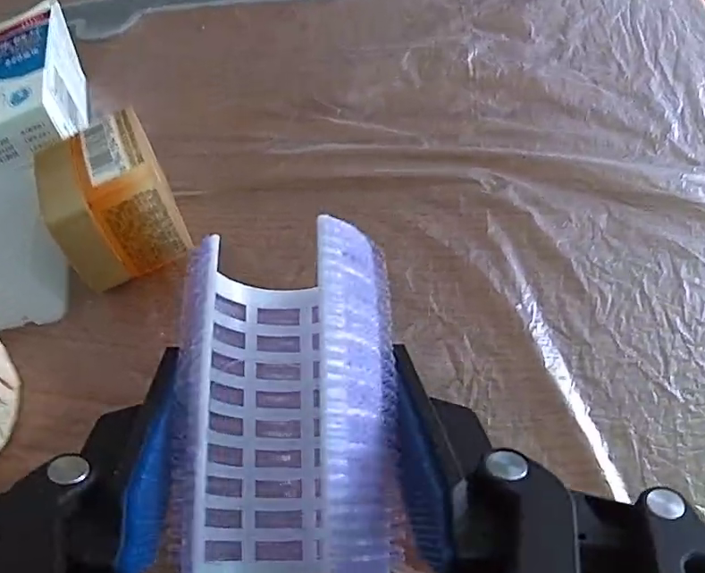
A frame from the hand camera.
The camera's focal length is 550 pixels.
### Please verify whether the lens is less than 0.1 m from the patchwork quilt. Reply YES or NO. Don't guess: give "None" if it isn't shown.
None

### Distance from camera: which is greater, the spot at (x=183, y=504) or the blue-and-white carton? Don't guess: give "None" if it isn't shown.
blue-and-white carton

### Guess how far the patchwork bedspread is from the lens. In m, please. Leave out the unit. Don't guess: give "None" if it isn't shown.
None

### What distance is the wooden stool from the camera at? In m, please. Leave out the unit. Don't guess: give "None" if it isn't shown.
None

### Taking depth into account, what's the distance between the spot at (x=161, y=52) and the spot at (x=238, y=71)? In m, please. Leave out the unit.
0.046

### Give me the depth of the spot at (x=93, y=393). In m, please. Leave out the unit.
0.153

